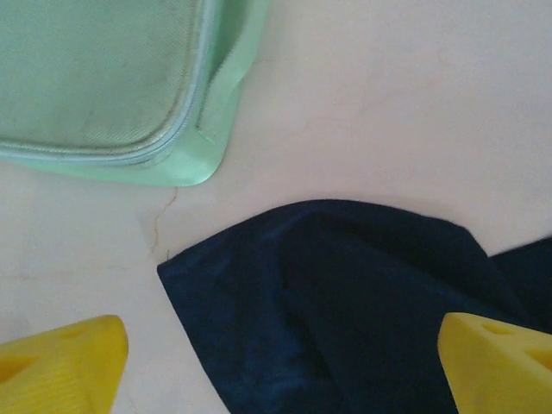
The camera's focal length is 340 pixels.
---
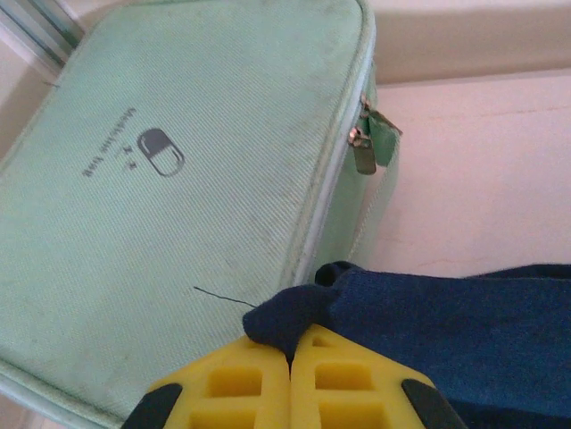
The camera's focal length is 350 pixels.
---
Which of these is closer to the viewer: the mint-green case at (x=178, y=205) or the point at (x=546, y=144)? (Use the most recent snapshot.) mint-green case at (x=178, y=205)
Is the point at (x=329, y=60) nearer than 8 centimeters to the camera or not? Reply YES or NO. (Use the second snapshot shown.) NO
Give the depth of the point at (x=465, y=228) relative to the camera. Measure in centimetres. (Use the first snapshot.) 23.4
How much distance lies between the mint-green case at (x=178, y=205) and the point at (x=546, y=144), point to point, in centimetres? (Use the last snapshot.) 22.4
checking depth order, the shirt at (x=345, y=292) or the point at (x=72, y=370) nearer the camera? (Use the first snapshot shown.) point at (x=72, y=370)
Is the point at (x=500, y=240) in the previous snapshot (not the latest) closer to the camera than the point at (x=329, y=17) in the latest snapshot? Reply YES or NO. NO
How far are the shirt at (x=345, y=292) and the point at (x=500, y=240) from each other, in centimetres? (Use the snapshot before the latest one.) 11.2
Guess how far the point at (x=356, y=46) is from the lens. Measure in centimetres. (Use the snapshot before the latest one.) 26.1
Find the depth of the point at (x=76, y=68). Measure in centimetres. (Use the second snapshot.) 24.4
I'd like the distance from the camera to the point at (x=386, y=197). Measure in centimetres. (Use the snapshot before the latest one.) 24.7
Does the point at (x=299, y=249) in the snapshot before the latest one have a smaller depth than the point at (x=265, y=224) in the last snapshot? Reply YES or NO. NO
